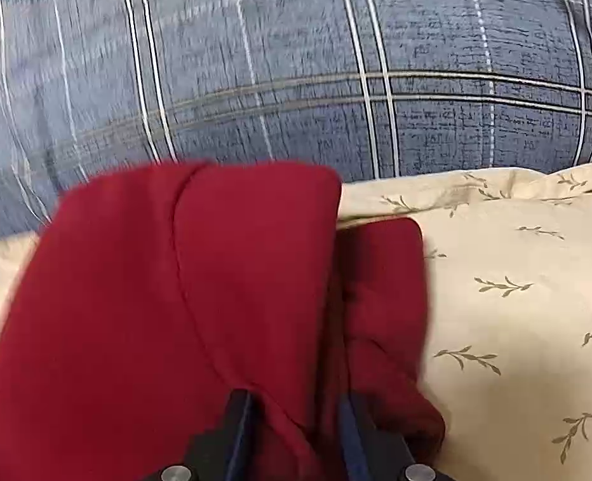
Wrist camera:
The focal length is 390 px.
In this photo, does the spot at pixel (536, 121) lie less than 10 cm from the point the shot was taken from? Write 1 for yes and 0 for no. 0
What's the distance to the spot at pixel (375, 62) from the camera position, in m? 0.232 m.
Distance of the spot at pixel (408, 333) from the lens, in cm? 14.9 cm.
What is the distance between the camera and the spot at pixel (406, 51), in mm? 225 mm.
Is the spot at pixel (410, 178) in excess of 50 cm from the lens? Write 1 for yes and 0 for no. 0
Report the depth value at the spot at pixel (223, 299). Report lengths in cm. 13.2 cm.
